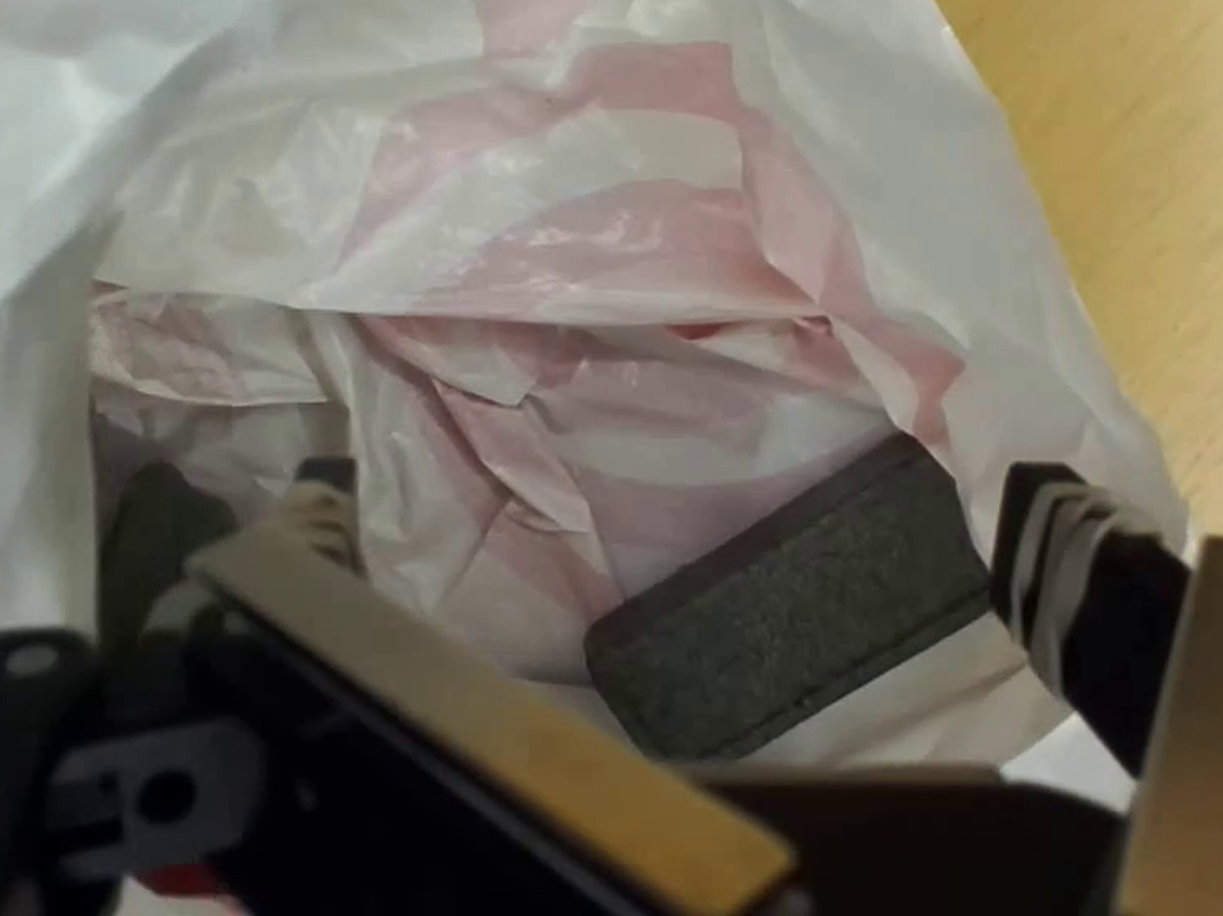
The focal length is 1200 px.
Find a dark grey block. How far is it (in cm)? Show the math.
Position in the image: (846, 583)
Edge pixels: (742, 532), (842, 695)
Apparent size = sqrt((842 - 742)**2 + (695 - 532)**2) = 191 px
Physical size ~ 5.8 cm
Distance from the camera = focal length * physical size / apparent size = 1200 * 5.8 / 191 = 36.4 cm
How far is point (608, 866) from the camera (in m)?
0.07
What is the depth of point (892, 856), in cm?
8.5
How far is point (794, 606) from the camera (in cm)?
36.5
